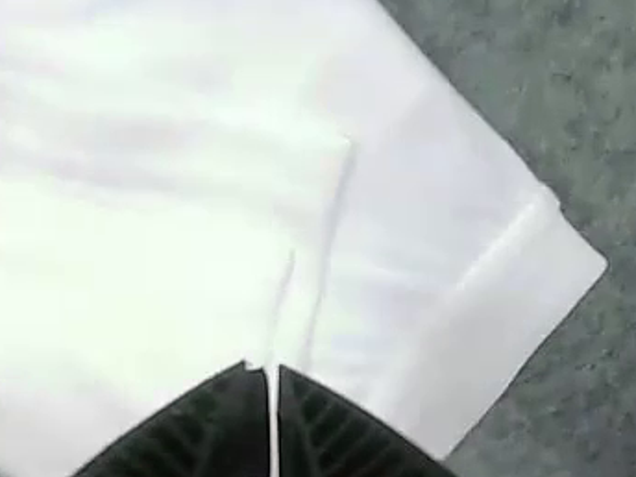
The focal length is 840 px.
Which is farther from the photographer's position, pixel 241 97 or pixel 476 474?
pixel 476 474

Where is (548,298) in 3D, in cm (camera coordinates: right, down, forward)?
(5.7, 1.5, 20.8)

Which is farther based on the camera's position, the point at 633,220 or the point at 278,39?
the point at 633,220

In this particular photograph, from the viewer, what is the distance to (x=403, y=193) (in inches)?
7.72

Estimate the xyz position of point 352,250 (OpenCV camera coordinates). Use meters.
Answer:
(0.008, 0.003, 0.196)

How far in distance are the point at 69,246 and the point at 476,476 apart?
0.383 feet

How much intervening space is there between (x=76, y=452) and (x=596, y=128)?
0.144 meters

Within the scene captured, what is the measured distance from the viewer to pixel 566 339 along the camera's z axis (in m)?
0.212

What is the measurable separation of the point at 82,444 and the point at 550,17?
145 millimetres

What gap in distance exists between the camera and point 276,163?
187 millimetres

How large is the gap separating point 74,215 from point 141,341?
3.2cm

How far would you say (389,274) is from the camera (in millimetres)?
199

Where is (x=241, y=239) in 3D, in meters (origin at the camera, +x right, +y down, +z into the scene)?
(-0.017, 0.000, 0.190)

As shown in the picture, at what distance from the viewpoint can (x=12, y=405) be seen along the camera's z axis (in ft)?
0.610

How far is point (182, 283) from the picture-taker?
189 millimetres

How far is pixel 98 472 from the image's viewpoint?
10.4 cm

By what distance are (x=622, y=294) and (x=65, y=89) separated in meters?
0.141

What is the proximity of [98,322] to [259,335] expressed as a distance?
0.036 metres

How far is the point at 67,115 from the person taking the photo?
0.178 meters

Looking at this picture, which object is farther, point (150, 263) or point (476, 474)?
point (476, 474)

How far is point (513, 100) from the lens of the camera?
0.197 metres
